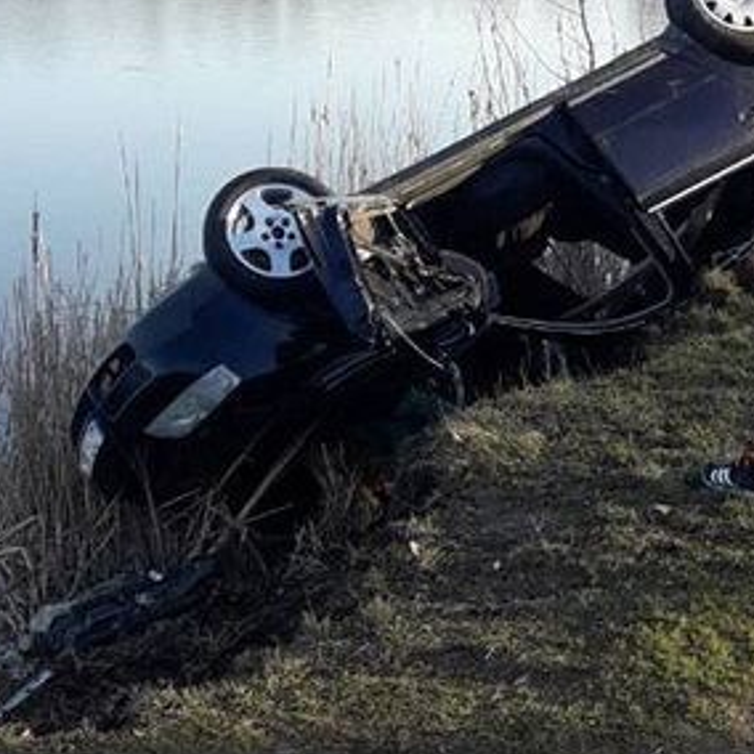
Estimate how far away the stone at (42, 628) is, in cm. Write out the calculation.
Edges: (62, 601), (21, 649)
Actual size: about 19.4 cm
Apparent size = sqrt((62 - 21)^2 + (649 - 601)^2) = 63 px
Focal length: about 2040 px
Distance from the camera = focal length * actual size / apparent size = 2040 * 19.4 / 63 = 628.2 cm
